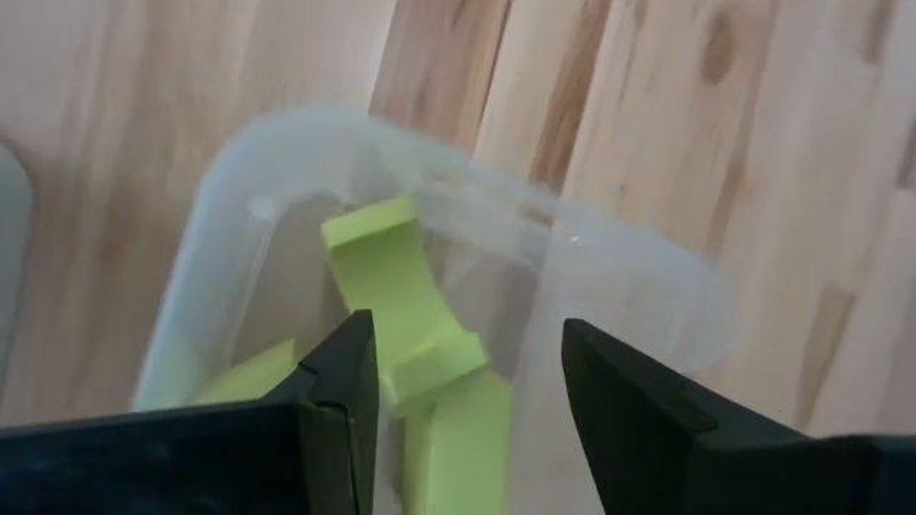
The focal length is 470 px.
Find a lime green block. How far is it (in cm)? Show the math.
Location: (455, 431)
Edge pixels: (405, 442), (508, 442)
Apparent size = 508 - 405 = 103 px
Physical size: about 3.7 cm
Distance from the camera = focal length * physical size / apparent size = 470 * 3.7 / 103 = 16.9 cm
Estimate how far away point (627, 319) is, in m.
0.222
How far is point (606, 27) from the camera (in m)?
0.202
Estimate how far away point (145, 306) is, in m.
0.154
